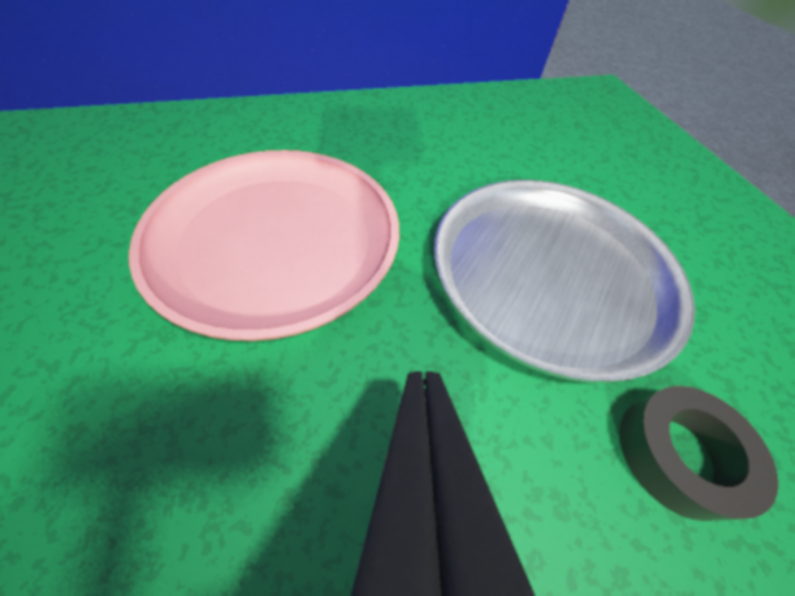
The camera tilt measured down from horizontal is 55°.
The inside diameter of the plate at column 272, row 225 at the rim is 0.147 metres.
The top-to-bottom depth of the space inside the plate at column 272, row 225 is 0.012 metres.
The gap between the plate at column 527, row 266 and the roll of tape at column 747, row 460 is 0.008 metres.
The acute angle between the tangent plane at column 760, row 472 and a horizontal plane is 0°.
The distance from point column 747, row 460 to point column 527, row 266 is 0.134 metres.
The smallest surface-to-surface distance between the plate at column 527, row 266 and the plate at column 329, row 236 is 0.023 metres.
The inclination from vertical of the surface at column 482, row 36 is 0°.
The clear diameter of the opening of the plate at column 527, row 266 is 0.148 metres.
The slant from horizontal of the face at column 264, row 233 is 0°.
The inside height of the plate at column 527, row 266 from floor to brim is 0.013 metres.
